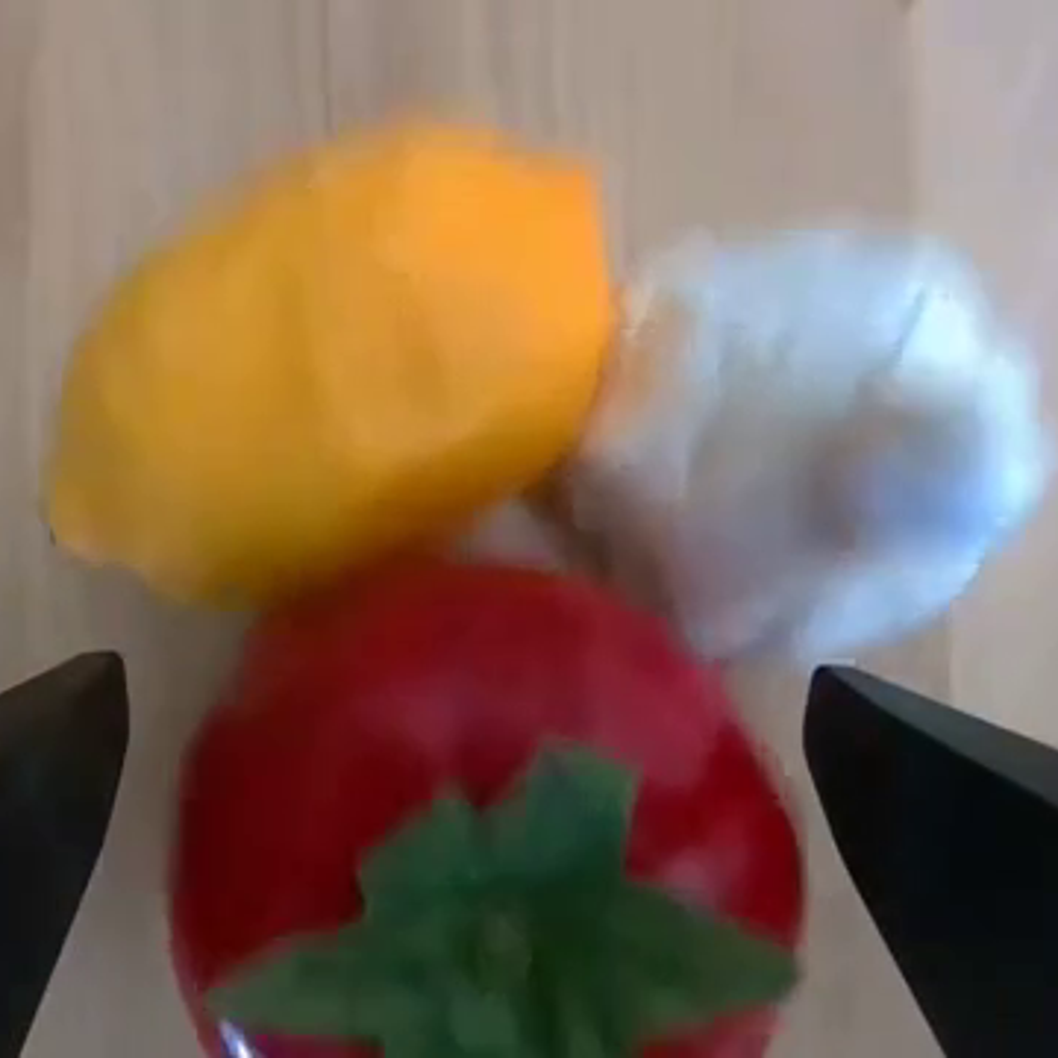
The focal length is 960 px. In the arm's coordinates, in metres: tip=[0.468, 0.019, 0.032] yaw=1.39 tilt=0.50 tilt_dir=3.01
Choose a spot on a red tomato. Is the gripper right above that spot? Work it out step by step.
Red tomato: at (489, 824)
Where the gripper would land: (485, 697)
Error right in the image ~ -0.002 m
Error up in the image ~ -0.011 m
Image right, in the arm's axes = (cos(yaw), sin(yaw)) = (cos(1.39), sin(1.39)) = (0.180, 0.984)
Image up, in the arm's axes = (-sin(yaw), cos(yaw)) = (-0.984, 0.180)
Move = error right * image right + error up * image up = -0.002 * (0.180, 0.984) + (-0.011) * (-0.984, 0.180) = (0.010, -0.004) m
New position = tip + move = (0.468, 0.019) + (0.010, -0.004) = (0.478, 0.015) m
Length of the move = sqrt(0.010**2 + (-0.004)**2) = 0.011 m
Lined up (within 0.02 m)? 0.011 < 0.02, so yes
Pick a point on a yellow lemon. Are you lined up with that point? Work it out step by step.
Yellow lemon: at (330, 354)
Where the gripper would land: (485, 697)
Error right in the image ~ -0.017 m
Error up in the image ~ 0.036 m
Image right, in the arm's axes = (cos(yaw), sin(yaw)) = (cos(1.39), sin(1.39)) = (0.180, 0.984)
Image up, in the arm's axes = (-sin(yaw), cos(yaw)) = (-0.984, 0.180)
Move = error right * image right + error up * image up = -0.017 * (0.180, 0.984) + 0.036 * (-0.984, 0.180) = (-0.038, -0.010) m
New position = tip + move = (0.468, 0.019) + (-0.038, -0.010) = (0.430, 0.009) m
Length of the move = sqrt((-0.038)**2 + (-0.010)**2) = 0.039 m
Lined up (within 0.02 m)? 0.039 >= 0.02, so no
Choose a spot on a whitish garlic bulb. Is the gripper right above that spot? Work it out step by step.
Whitish garlic bulb: at (812, 442)
Where the gripper would land: (485, 697)
Error right in the image ~ 0.034 m
Error up in the image ~ 0.027 m
Image right, in the arm's axes = (cos(yaw), sin(yaw)) = (cos(1.39), sin(1.39)) = (0.180, 0.984)
Image up, in the arm's axes = (-sin(yaw), cos(yaw)) = (-0.984, 0.180)
Move = error right * image right + error up * image up = 0.034 * (0.180, 0.984) + 0.027 * (-0.984, 0.180) = (-0.020, 0.038) m
New position = tip + move = (0.468, 0.019) + (-0.020, 0.038) = (0.448, 0.057) m
Length of the move = sqrt((-0.020)**2 + 0.038**2) = 0.043 m
Lined up (within 0.02 m)? 0.043 >= 0.02, so no
